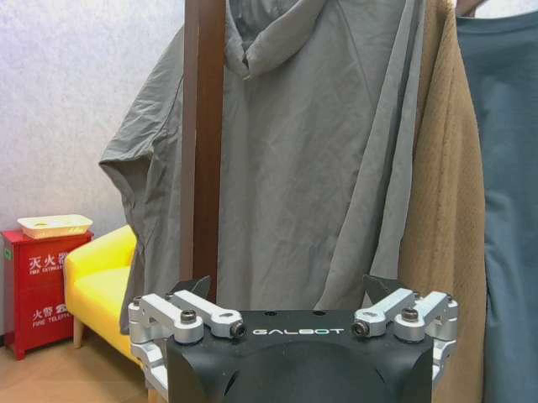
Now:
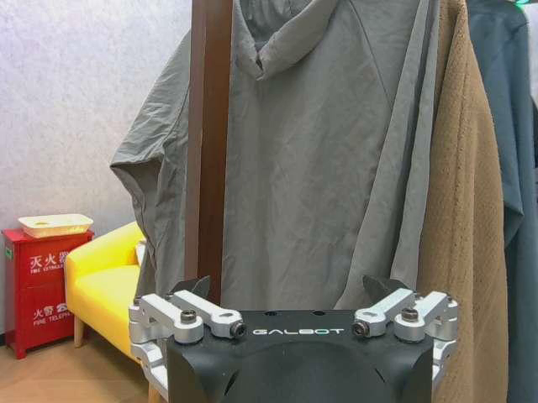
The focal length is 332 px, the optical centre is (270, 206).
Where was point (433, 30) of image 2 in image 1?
[414, 32]
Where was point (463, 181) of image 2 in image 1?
[447, 184]
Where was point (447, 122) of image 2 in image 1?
[432, 125]
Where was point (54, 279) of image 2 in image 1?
[53, 279]
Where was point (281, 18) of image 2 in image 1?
[269, 17]
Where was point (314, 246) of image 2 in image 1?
[298, 249]
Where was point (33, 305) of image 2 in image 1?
[32, 306]
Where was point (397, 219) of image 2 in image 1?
[379, 222]
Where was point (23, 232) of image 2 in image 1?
[22, 233]
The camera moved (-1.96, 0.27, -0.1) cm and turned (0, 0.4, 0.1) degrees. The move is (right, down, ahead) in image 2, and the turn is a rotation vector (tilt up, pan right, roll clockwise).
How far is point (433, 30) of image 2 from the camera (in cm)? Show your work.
Match in image 1: (414, 32)
Lens distortion: small
Without the rotation = (414, 32) rotated by (0, -0.4, -0.1) degrees = (411, 32)
Parallax in x = 411 - 433 = -22 px
Pixels from centre = 411 - 270 = 141 px
Depth = (focal length * move right - pixels from centre * move ahead) / parallax = (332 * (-1.96) - 141 * (-0.1)) / (-22) = (-650.72 - (-14.1)) / (-22) = -636.62 / (-22) = 28.9 cm
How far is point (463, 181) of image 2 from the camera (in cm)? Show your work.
Match in image 1: (447, 184)
Lens distortion: small
Without the rotation = (447, 184) rotated by (0, -0.4, -0.1) degrees = (444, 184)
Parallax in x = 444 - 463 = -19 px
Pixels from centre = 444 - 270 = 174 px
Depth = (focal length * move right - pixels from centre * move ahead) / parallax = (332 * (-1.96) - 174 * (-0.1)) / (-19) = (-650.72 - (-17.4)) / (-19) = -633.32 / (-19) = 33.3 cm
